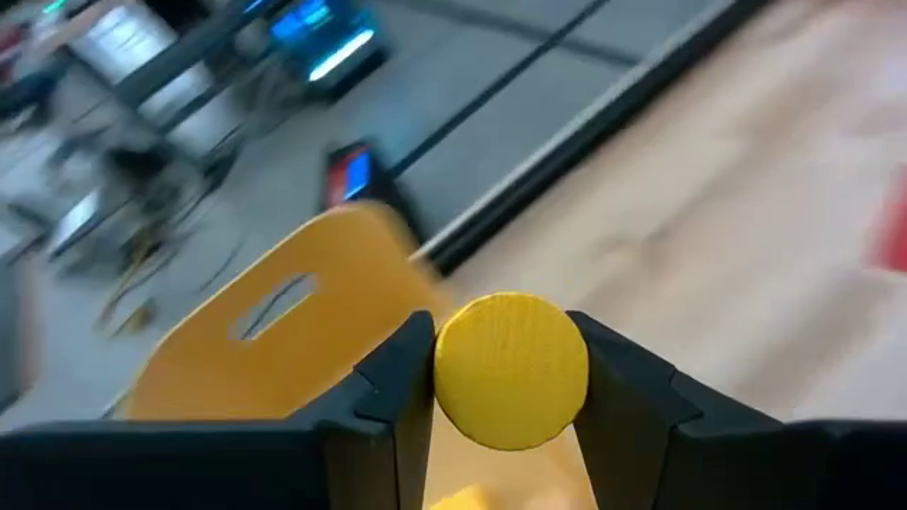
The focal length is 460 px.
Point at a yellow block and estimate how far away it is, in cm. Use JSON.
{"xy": [512, 373], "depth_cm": 8.5}
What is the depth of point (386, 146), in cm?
215.2
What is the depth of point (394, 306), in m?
0.329
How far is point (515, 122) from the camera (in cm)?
190.1
